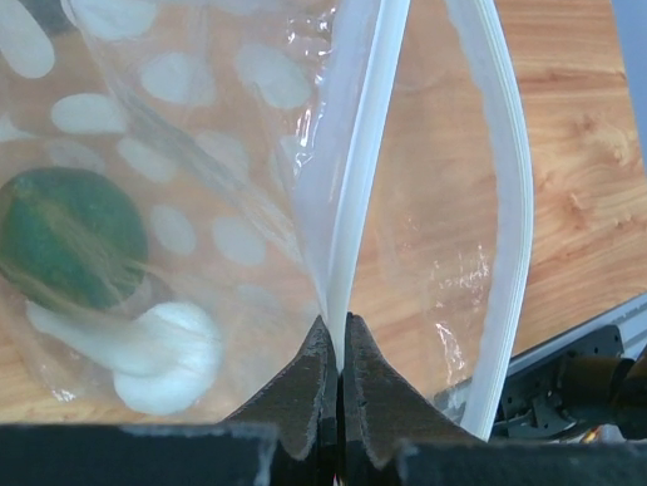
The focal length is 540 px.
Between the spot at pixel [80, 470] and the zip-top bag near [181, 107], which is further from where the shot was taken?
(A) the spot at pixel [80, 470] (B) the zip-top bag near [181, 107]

B

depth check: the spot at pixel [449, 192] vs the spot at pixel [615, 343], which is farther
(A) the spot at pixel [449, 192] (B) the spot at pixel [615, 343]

B

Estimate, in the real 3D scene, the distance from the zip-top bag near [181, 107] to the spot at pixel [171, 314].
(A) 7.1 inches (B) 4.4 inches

B

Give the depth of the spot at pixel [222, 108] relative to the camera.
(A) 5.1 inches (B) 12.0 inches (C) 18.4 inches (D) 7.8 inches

B

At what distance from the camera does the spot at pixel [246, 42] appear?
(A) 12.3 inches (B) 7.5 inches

A

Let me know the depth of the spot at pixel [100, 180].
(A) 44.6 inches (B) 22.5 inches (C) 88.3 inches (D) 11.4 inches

D

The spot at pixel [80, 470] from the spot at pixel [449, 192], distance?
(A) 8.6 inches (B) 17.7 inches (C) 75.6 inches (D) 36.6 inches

B

